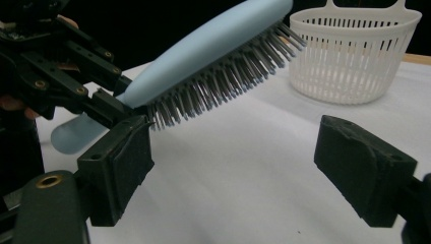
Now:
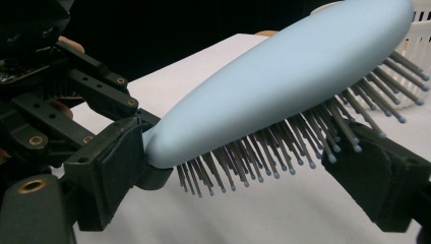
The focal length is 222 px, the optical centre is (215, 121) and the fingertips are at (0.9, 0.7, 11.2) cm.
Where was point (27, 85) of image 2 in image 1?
[32, 47]
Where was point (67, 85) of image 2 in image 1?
[63, 52]
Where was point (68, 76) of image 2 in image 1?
[64, 44]
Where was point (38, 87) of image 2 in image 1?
[40, 49]
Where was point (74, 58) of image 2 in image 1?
[70, 31]
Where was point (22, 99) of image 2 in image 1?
[29, 54]
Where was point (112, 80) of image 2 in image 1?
[100, 53]
